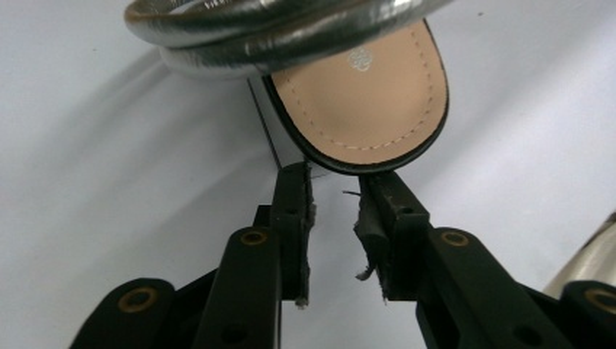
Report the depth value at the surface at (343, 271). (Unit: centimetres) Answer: 13.4 cm
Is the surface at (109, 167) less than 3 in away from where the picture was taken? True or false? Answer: false
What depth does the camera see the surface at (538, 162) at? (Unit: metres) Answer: 0.152 m
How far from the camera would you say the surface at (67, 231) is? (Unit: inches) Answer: 4.8 in
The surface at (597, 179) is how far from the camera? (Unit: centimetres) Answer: 15.6 cm
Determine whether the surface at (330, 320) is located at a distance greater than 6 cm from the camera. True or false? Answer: true
